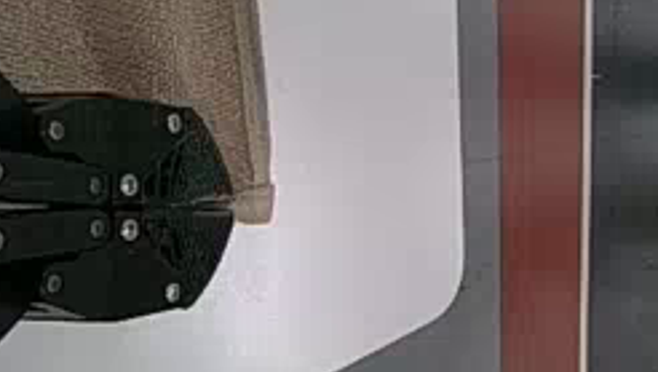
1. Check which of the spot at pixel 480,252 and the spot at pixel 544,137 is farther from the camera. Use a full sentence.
Looking at the spot at pixel 480,252 and the spot at pixel 544,137, the one further back is the spot at pixel 544,137.
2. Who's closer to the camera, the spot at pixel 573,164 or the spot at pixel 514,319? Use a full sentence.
Between the spot at pixel 573,164 and the spot at pixel 514,319, the one more in the foreground is the spot at pixel 514,319.
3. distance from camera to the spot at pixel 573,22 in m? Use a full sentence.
The spot at pixel 573,22 sits 2.50 m from the camera.
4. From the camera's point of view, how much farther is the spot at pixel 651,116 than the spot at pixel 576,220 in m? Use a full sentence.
Along the viewing axis, the spot at pixel 651,116 lies beyond the spot at pixel 576,220 by 0.86 m.
